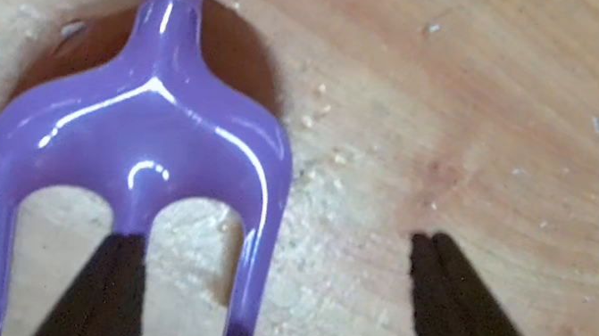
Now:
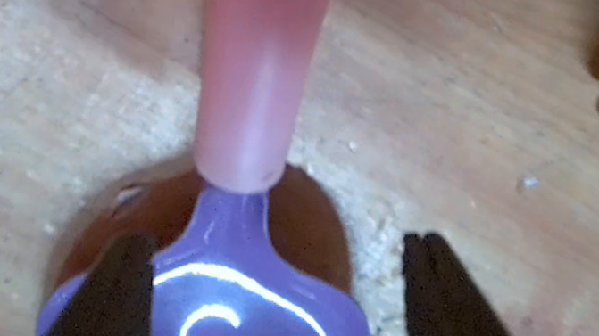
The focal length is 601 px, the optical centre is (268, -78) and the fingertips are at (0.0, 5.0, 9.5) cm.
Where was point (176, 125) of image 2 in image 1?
out of view
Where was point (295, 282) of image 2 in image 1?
[226, 101]
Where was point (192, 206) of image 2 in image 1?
[130, 29]
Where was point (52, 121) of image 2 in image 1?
out of view
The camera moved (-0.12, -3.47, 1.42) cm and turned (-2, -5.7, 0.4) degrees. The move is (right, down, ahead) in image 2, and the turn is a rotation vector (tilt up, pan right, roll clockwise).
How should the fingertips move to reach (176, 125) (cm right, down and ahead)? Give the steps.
In image 1: out of view, so can't triangulate
Depth by eye ~ 12.1 cm
Right of the camera ~ -1.9 cm
Down from the camera ~ 3.8 cm
Offset = (right, down, depth) - fingertips = (-1.9, 3.8, 12.1) - (0.0, 5.0, 9.5) = (-1.9, -1.2, 2.6) cm
Between the fingers? no
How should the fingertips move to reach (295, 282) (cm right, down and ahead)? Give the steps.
In image 1: (226, 101)
Lens distortion: small
Without the rotation = (226, 101) rotated by (2, 5.7, -0.4) degrees = (287, 78)
Parallax in y = 78 - 282 = -204 px
Pixels from centre = 78 - (-78) = 156 px
Depth = (focal length * move down - pixels from centre * move ahead) / parallax = (601 * (-3.47) - 156 * 1.42) / (-204) = (-2085.47 - 221.52) / (-204) = -2306.99 / (-204) = 11.3 cm
Right of the camera ~ 0.5 cm
Down from the camera ~ 6.4 cm
Offset = (right, down, depth) - fingertips = (0.5, 6.4, 11.3) - (0.0, 5.0, 9.5) = (0.5, 1.4, 1.8) cm
Between the fingers? no
